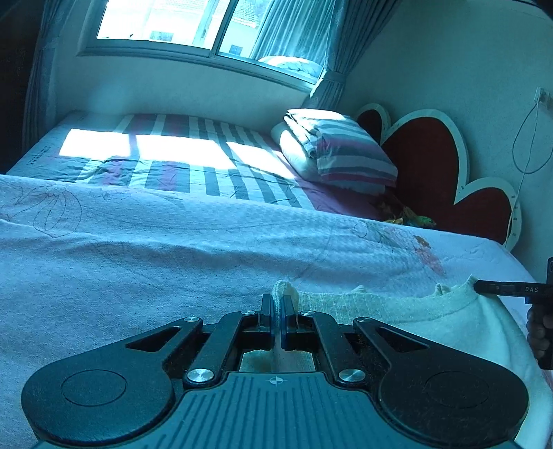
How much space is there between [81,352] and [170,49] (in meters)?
1.648

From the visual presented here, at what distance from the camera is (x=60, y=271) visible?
120 mm

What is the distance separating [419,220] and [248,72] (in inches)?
52.52

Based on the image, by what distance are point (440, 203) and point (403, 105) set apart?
2.422 ft

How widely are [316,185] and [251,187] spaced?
38.2 cm

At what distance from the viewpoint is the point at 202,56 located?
1.224 metres

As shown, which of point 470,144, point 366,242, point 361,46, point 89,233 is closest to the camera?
point 89,233

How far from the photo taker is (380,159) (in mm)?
1176

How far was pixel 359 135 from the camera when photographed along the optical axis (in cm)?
119.7

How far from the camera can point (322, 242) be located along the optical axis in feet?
0.806

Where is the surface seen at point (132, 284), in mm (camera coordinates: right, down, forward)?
(-88, 28, 139)

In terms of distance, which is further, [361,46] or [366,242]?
[361,46]

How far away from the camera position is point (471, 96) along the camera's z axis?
932 mm

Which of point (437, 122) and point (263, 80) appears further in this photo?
point (263, 80)

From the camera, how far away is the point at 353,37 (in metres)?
1.260

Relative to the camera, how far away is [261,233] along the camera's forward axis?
0.225 metres

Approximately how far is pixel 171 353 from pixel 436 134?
1523 millimetres

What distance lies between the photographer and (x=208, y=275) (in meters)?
0.168

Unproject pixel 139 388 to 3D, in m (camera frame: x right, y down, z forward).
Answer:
(-0.033, 0.036, 0.049)

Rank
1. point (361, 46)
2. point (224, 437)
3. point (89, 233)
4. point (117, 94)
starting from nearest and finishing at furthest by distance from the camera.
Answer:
1. point (224, 437)
2. point (89, 233)
3. point (117, 94)
4. point (361, 46)

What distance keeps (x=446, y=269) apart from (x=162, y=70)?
1.628m

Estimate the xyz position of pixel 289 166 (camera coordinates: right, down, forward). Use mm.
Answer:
(66, -359, 1246)

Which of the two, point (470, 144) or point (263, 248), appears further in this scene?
point (470, 144)
